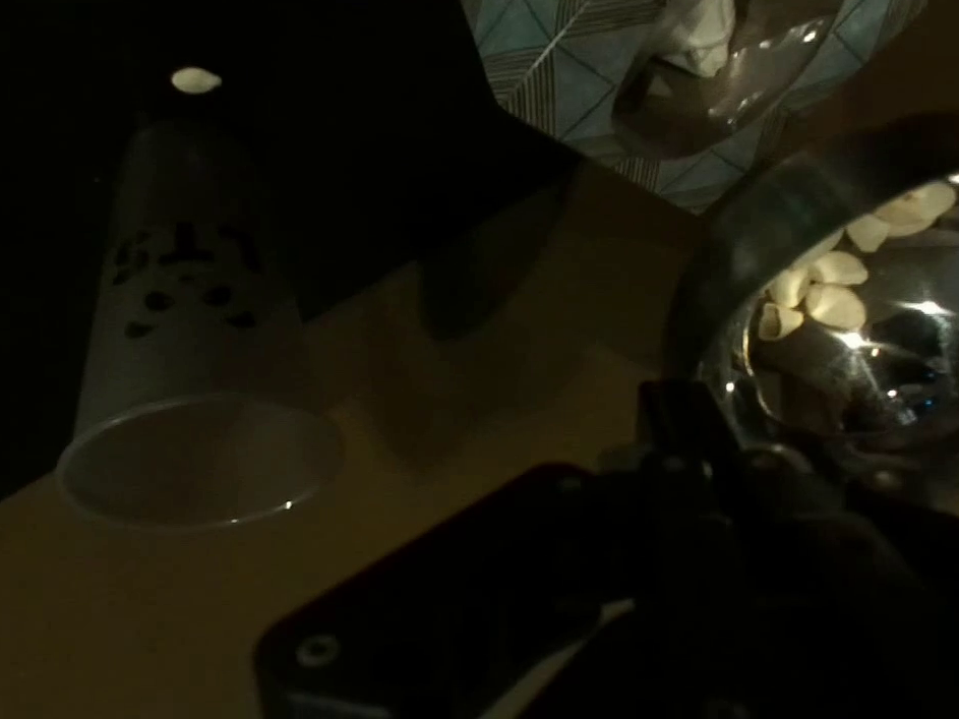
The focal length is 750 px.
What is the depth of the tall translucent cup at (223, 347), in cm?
34.7
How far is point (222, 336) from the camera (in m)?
0.27
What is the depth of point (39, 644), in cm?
50.5
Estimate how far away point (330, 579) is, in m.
0.43
